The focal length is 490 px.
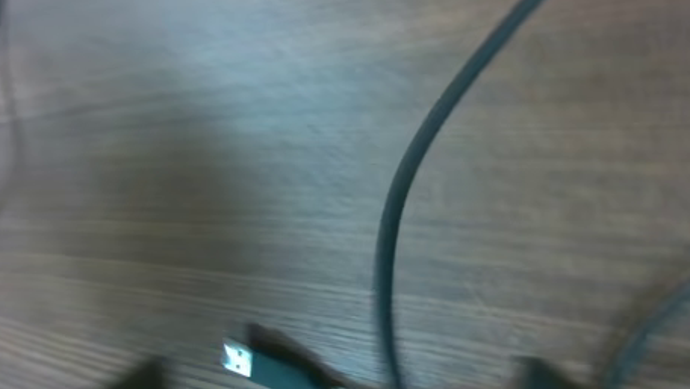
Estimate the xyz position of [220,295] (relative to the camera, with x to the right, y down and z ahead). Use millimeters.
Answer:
(-55, 45, 216)

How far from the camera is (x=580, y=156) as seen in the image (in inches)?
5.65

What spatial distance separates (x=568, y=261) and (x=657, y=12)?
0.073 metres

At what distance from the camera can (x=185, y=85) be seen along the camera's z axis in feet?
0.717

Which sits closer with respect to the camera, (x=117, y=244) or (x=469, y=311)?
(x=469, y=311)

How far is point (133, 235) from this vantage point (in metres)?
0.242

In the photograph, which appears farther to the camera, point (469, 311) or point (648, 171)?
point (469, 311)

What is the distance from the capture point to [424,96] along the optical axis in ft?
0.543

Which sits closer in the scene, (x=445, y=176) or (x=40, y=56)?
(x=445, y=176)

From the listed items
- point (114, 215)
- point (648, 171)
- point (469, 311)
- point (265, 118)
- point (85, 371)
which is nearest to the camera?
point (648, 171)

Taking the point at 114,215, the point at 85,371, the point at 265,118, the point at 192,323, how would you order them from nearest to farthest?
the point at 265,118
the point at 192,323
the point at 114,215
the point at 85,371

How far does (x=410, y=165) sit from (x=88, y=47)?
0.184 m

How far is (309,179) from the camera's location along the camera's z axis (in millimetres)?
190

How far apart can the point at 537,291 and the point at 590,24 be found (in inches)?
3.17

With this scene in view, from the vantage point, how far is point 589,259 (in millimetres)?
144

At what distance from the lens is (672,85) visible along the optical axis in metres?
0.131

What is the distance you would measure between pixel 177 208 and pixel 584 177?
16.9 centimetres

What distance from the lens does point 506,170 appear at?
0.505ft

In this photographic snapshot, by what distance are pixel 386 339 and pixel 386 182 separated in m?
0.057

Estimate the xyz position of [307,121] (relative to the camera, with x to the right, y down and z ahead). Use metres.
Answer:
(-0.014, -0.028, 0.189)

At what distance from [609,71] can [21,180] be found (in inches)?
11.97

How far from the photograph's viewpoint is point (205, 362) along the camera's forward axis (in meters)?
0.224

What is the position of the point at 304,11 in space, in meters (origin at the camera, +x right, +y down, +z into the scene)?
(-0.015, -0.069, 0.186)
